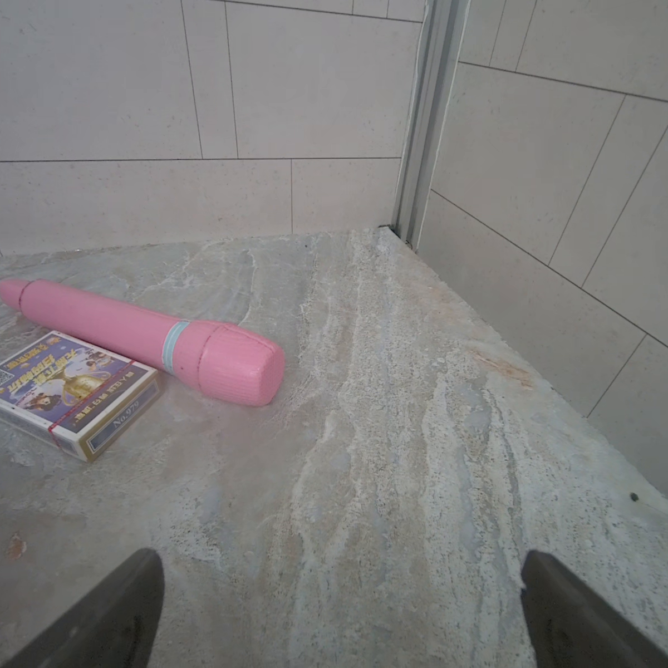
Along where the gripper points, the separation between its tips and the pink tube at (147, 340) is 15.5 centimetres.
Along where the gripper points, the separation between its tips and the small card box at (63, 393) is 12.2 centimetres.
To be in line with the small card box at (63, 393), the fingertips should slide 16.3 centimetres to the left.
In this image, the pink tube at (147, 340) sits on the gripper's left.
